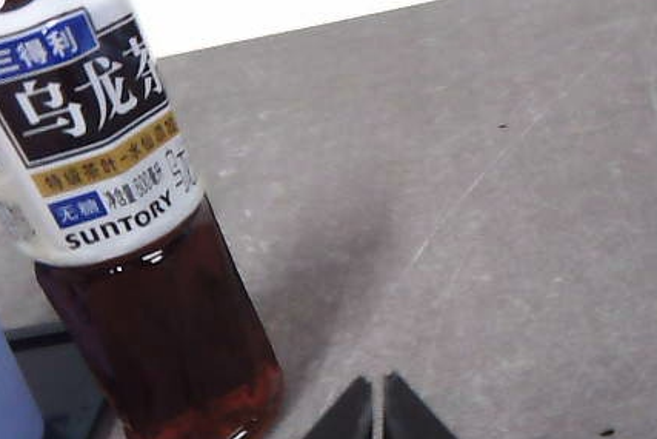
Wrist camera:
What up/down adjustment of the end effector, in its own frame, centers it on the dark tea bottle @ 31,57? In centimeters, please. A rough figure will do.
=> Up by 5 cm.
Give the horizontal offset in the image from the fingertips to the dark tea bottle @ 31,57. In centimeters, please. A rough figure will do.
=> Left by 9 cm.
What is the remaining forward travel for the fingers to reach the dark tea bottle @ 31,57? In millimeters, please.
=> About 72 mm.
